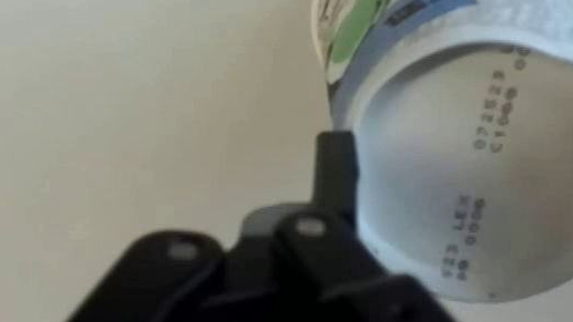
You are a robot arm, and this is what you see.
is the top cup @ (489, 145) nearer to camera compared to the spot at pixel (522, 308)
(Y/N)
Y

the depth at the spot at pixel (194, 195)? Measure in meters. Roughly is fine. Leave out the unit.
0.33

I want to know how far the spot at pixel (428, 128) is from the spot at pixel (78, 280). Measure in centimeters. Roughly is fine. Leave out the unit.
24

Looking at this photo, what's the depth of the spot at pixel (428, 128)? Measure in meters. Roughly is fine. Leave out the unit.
0.16

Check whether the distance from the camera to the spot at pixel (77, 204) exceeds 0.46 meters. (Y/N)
N

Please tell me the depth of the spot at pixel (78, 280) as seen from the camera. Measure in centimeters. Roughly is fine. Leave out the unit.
36

